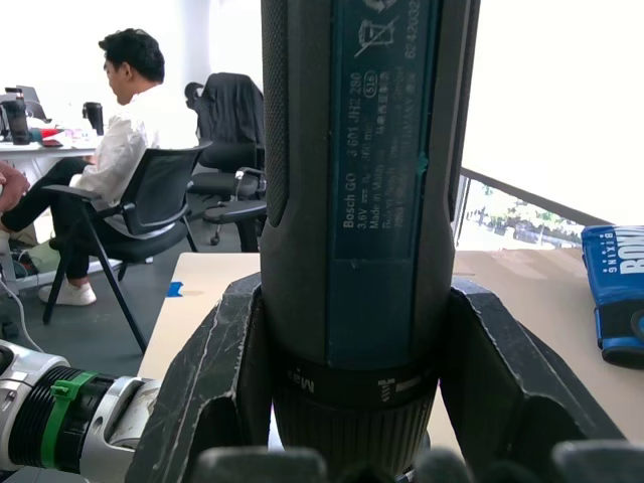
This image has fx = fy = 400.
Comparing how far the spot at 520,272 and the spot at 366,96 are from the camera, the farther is the spot at 520,272.
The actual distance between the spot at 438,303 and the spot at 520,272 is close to 674 mm.
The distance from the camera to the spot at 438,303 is 73 mm.
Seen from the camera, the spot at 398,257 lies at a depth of 66 mm.
